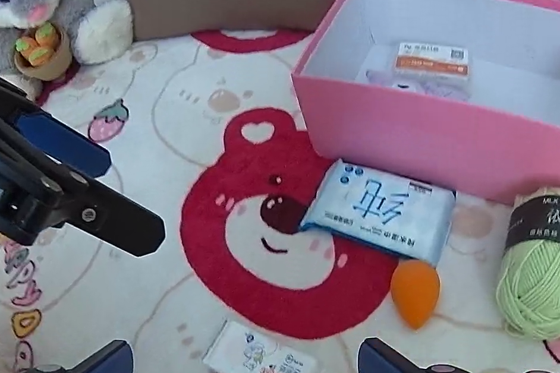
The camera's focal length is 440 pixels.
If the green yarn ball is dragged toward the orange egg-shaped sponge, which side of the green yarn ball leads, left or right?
left
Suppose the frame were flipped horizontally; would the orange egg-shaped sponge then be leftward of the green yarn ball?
no
